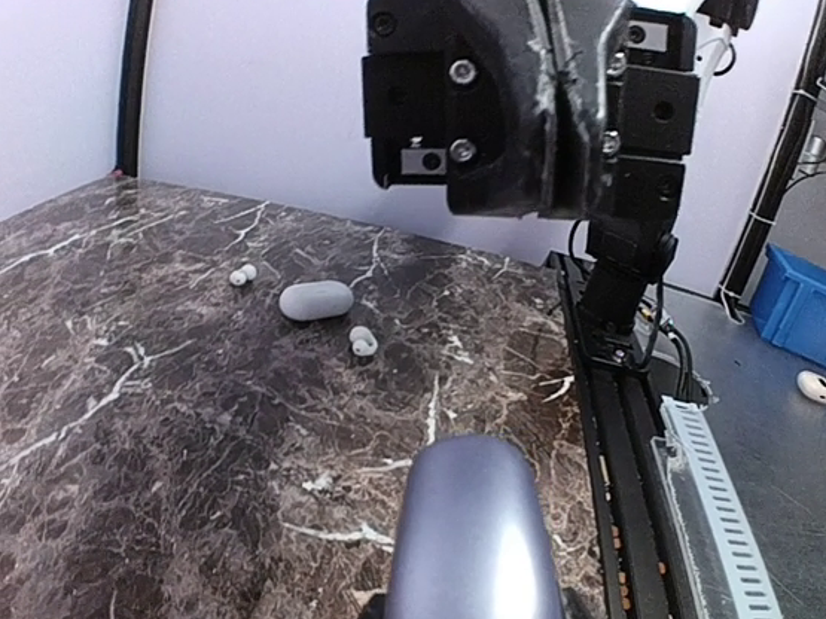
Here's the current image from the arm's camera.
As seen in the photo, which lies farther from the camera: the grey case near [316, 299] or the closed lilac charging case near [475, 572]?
the grey case
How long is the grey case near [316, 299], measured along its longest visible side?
6.7 centimeters
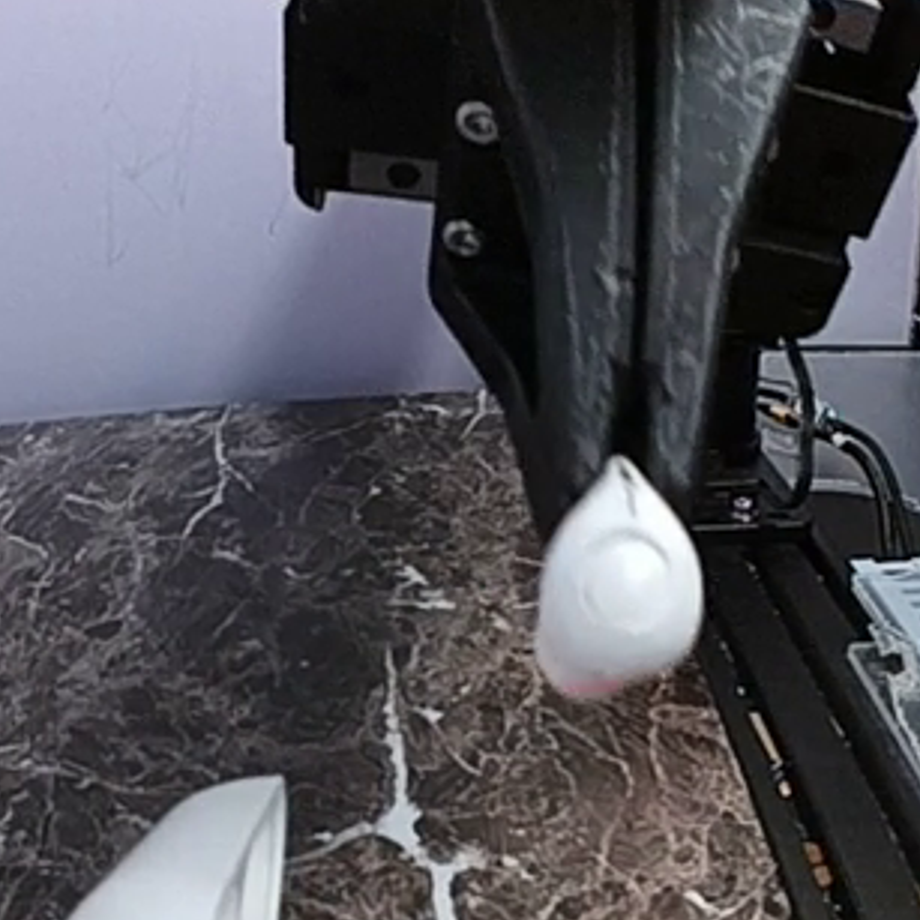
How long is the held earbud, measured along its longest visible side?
2.3 centimeters
